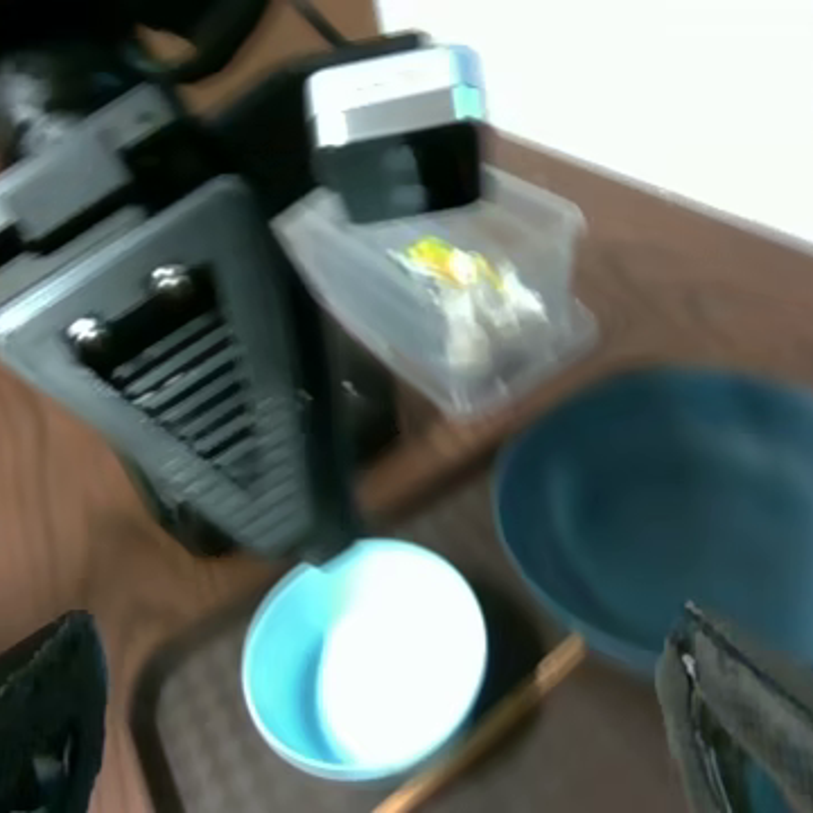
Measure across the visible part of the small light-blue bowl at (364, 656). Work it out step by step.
Real span ≈ 12.1 cm
Edges: (248, 710), (482, 615)
Span in the image = sqrt((482 - 248)^2 + (710 - 615)^2) = 253 px
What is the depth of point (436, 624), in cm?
39.0
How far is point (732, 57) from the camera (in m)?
0.552
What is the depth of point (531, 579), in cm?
35.5
